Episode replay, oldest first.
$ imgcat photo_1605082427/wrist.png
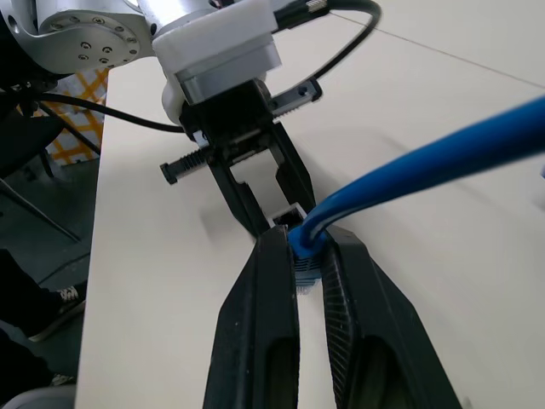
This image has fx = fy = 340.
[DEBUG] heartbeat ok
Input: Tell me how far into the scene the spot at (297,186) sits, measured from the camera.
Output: I'd say 7.7 inches.
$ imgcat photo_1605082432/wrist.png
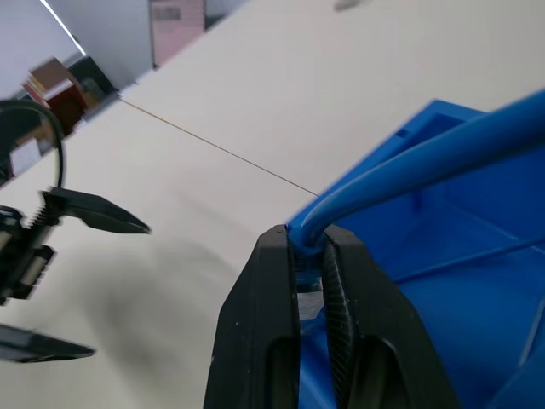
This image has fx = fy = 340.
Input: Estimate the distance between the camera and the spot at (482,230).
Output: It's about 8.3 inches away.
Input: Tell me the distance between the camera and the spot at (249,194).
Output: 12.9 inches, roughly.
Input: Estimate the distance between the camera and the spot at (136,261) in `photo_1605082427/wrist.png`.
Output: It's about 9.2 inches away.
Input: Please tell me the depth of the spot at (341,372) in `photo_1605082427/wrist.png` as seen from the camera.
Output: Maybe 2.6 inches.
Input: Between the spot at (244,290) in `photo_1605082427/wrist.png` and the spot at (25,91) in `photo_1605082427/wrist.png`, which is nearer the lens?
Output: The spot at (244,290) in `photo_1605082427/wrist.png`, I think.
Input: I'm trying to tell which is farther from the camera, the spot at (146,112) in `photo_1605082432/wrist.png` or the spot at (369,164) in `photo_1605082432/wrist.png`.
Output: The farther one is the spot at (146,112) in `photo_1605082432/wrist.png`.
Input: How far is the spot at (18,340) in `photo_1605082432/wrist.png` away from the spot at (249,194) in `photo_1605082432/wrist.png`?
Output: The distance is about 8.1 inches.
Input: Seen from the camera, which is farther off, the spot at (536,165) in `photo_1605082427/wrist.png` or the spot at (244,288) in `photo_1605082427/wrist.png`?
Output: The spot at (536,165) in `photo_1605082427/wrist.png`.
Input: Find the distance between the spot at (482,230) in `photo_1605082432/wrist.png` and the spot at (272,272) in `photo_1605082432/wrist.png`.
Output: Close to 7.7 inches.
